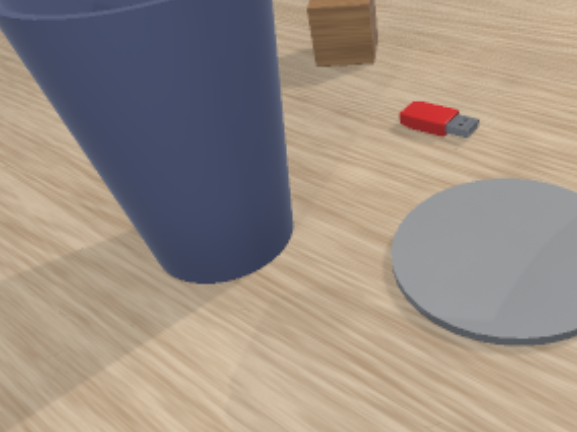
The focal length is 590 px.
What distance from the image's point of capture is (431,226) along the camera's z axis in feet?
0.765

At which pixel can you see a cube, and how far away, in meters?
(344,25), 0.356 meters

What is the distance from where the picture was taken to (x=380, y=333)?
20.0 cm

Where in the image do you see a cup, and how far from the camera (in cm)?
(165,86), 17.7 cm

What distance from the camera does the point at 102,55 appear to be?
0.557ft

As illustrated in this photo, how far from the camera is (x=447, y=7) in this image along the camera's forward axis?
418 millimetres

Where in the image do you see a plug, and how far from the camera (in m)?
(437, 120), 0.288 m

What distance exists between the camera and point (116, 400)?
0.201 metres

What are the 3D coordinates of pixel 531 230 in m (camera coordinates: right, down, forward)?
(0.095, 0.005, 0.220)

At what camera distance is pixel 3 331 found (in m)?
0.239

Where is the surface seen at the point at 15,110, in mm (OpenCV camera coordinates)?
(-166, -63, 399)

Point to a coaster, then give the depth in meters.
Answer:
(513, 262), 0.209 meters

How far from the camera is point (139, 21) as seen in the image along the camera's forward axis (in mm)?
164

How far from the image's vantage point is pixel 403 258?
22.2 cm
